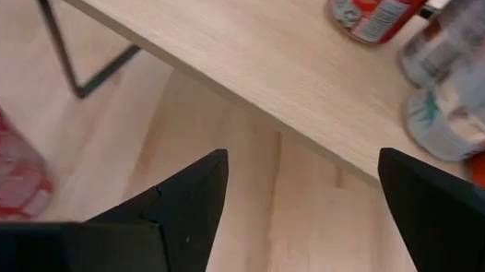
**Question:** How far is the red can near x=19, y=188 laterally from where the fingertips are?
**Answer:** Around 18 cm to the left.

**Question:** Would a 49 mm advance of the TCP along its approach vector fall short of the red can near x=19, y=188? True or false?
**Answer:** true

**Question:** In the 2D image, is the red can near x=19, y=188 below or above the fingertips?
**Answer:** The red can near x=19, y=188 appears below the fingertips in the 2D image.

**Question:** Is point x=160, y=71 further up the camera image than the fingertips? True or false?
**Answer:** True.

